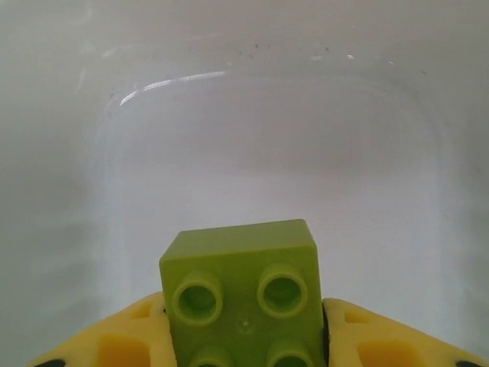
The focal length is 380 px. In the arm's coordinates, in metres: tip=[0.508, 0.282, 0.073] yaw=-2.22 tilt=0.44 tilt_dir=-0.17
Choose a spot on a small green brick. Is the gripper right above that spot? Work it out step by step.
Small green brick: at (240, 285)
Going straight down, the gripper lands at: (260, 318)
Gap right in the image ≈ 0.001 m
Gap up in the image ≈ 0.016 m
Image right, in the arm's axes = (cos(yaw), sin(yaw)) = (cos(-2.22), sin(-2.22)) = (-0.605, -0.797)
Image up, in the arm's axes = (-sin(yaw), cos(yaw)) = (0.797, -0.605)
Move = gap right · image right + gap up · image up = 0.001 · (-0.605, -0.797) + 0.016 · (0.797, -0.605) = (0.012, -0.010) m
Target = tip + move = (0.508, 0.282) + (0.012, -0.010) = (0.520, 0.272) m
Distance to move = √(0.012² + (-0.010)²) = 0.016 m
Lined up (within 0.02 m)? 0.016 < 0.02, so yes
